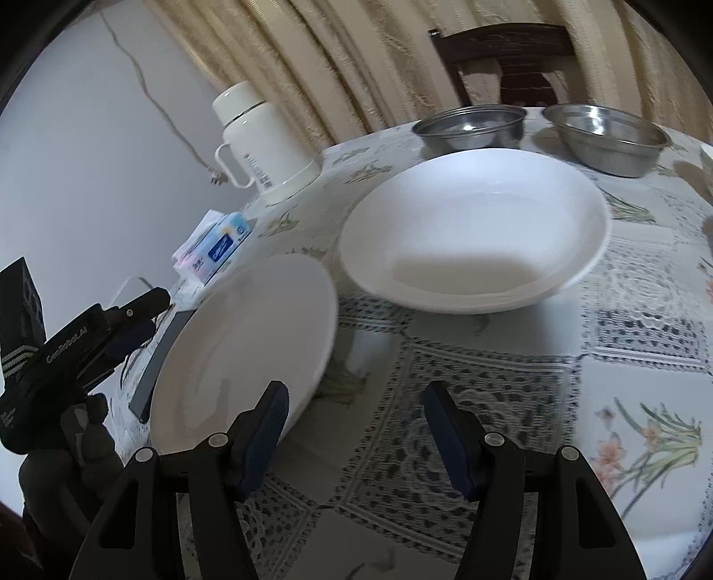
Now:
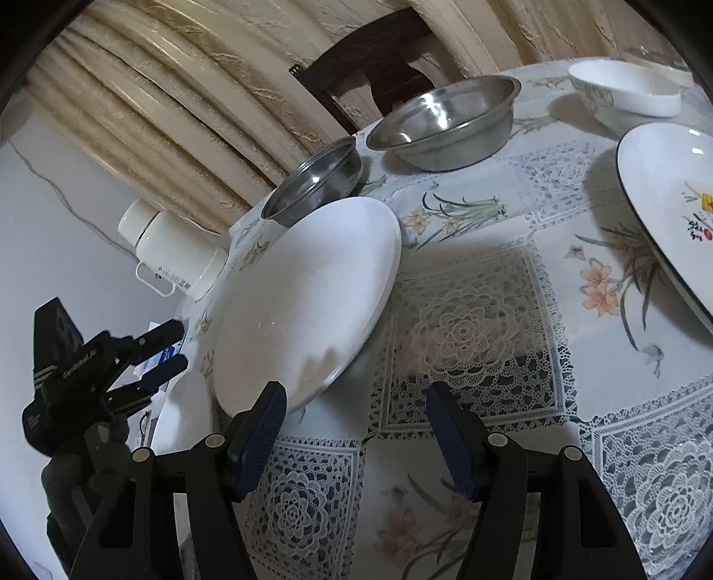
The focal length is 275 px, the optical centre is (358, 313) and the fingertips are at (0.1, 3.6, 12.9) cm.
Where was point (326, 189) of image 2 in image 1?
[494, 138]
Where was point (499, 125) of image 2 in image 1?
[650, 160]
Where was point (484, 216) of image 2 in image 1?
[640, 217]
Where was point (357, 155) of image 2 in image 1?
[523, 126]
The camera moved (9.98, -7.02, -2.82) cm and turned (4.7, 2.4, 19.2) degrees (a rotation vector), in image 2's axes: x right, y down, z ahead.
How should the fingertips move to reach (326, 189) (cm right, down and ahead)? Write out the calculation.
Match in image 1: (494, 138)
Lens distortion: too large to triangulate
Estimated depth ≈ 24.9 cm
Right of the camera ≈ -3.2 cm
Down from the camera ≈ -12.2 cm
Offset = (right, down, depth) - fingertips = (-3.2, -12.2, 24.9) - (0.1, 3.6, 12.9) = (-3.3, -15.8, 12.0) cm
If I closed now, would that point be between the fingertips? no
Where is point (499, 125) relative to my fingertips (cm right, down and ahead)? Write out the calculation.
Match in image 1: (650, 160)
Lens distortion: too large to triangulate
Estimated depth ≈ 15.4 cm
Right of the camera ≈ 10.9 cm
Down from the camera ≈ -14.5 cm
Offset = (right, down, depth) - fingertips = (10.9, -14.5, 15.4) - (0.1, 3.6, 12.9) = (10.8, -18.1, 2.5) cm
If I closed now, would that point be between the fingertips? no
